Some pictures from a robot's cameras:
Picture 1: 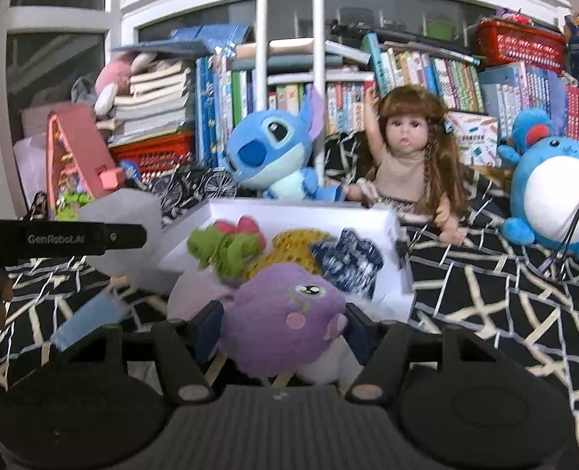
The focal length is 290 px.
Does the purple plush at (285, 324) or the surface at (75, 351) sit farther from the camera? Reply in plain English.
Between the purple plush at (285, 324) and the surface at (75, 351), the object deeper in the scene is the purple plush at (285, 324).
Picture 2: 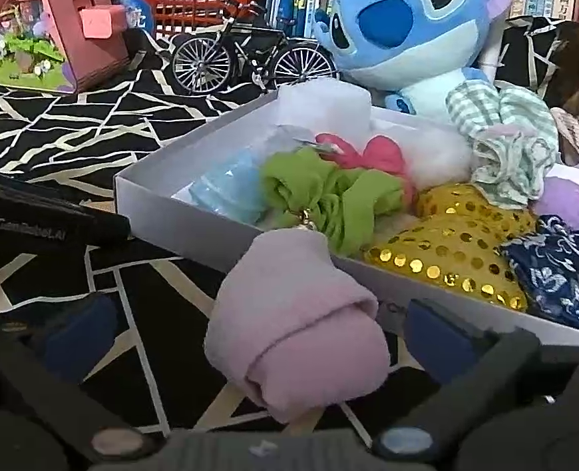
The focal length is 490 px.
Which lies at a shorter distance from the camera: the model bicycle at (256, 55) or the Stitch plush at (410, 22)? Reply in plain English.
Looking at the model bicycle at (256, 55) and the Stitch plush at (410, 22), the camera sits closer to the Stitch plush.
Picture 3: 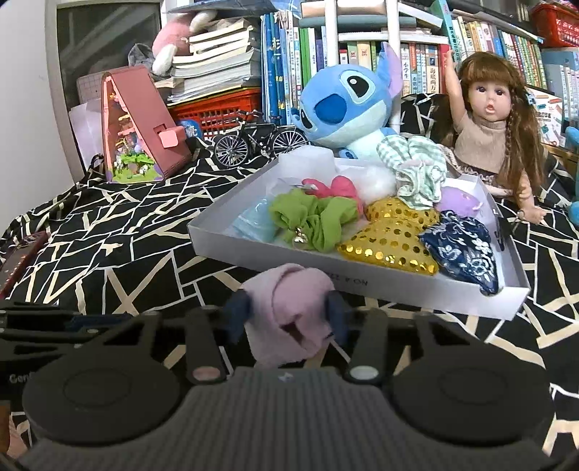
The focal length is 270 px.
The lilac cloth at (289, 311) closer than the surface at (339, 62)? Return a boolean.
True
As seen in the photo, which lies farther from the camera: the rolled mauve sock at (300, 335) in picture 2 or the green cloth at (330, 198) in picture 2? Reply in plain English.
As for the rolled mauve sock at (300, 335) in picture 2 and the green cloth at (330, 198) in picture 2, the farther away is the green cloth.
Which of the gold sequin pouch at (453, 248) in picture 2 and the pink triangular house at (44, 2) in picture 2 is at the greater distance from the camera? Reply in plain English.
Comparing the pink triangular house at (44, 2) in picture 2 and the gold sequin pouch at (453, 248) in picture 2, the more distant object is the pink triangular house.
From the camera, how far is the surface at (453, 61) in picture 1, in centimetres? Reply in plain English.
Relative to the camera, the surface at (453, 61) in picture 1 sits at a depth of 45.8 cm.
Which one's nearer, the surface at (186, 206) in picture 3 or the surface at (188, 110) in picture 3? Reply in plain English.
Of the surface at (186, 206) in picture 3 and the surface at (188, 110) in picture 3, the one in front from the camera's view is the surface at (186, 206) in picture 3.
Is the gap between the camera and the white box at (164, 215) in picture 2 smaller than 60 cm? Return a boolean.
True
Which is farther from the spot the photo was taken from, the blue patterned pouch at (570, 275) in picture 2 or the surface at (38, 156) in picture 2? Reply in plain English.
Of the blue patterned pouch at (570, 275) in picture 2 and the surface at (38, 156) in picture 2, the more remote from the camera is the surface at (38, 156) in picture 2.
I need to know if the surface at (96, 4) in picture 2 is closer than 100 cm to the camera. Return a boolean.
True
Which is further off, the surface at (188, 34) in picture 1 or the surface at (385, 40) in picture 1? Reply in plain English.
Between the surface at (188, 34) in picture 1 and the surface at (385, 40) in picture 1, the object deeper in the scene is the surface at (188, 34) in picture 1.
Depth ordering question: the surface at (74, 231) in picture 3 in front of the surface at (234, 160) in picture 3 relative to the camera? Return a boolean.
True
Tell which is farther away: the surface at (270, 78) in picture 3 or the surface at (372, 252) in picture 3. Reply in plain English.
Out of the surface at (270, 78) in picture 3 and the surface at (372, 252) in picture 3, the one further from the camera is the surface at (270, 78) in picture 3.
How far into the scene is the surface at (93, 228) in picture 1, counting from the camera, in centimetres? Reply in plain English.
Looking through the camera, the surface at (93, 228) in picture 1 is about 14.5 cm away.
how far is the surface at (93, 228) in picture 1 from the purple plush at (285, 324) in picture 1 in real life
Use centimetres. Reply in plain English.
The vector from the purple plush at (285, 324) in picture 1 to the surface at (93, 228) in picture 1 has a length of 12.1 cm.
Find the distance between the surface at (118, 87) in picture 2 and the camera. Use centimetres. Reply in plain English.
The distance between the lens and the surface at (118, 87) in picture 2 is 52.0 cm.
